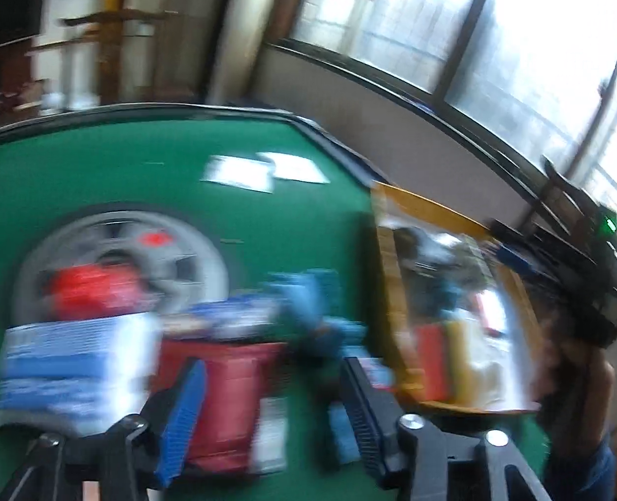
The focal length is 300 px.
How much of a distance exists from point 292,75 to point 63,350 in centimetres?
184.9

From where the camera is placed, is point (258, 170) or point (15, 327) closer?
point (15, 327)

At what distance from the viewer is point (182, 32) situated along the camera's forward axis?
1.61 metres

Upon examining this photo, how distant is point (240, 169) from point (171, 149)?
0.379 ft

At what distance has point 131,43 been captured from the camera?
4.679 feet

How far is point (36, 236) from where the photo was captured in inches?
8.41

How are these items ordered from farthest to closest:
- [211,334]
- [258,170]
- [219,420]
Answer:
[258,170], [211,334], [219,420]

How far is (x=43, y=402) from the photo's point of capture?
0.322 ft

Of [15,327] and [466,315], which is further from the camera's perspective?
[466,315]

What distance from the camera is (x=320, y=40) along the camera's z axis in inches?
61.39

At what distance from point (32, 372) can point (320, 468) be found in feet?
0.65

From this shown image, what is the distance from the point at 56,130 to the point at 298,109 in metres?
1.45

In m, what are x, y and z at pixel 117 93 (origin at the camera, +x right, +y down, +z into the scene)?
(-0.723, -0.654, 0.912)

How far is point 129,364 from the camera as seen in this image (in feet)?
0.45

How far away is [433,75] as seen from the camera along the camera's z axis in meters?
1.10

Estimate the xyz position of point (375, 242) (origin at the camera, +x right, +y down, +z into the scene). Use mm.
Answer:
(78, -10, 349)

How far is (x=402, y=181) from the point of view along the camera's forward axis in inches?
47.21

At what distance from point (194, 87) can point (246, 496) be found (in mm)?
2194

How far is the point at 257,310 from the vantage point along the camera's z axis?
0.20 m

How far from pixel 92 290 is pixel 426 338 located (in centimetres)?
27.3

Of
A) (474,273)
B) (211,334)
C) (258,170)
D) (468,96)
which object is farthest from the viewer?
(468,96)

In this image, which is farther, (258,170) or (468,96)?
(468,96)

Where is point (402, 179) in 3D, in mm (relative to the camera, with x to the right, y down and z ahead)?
(394, -300, 1197)
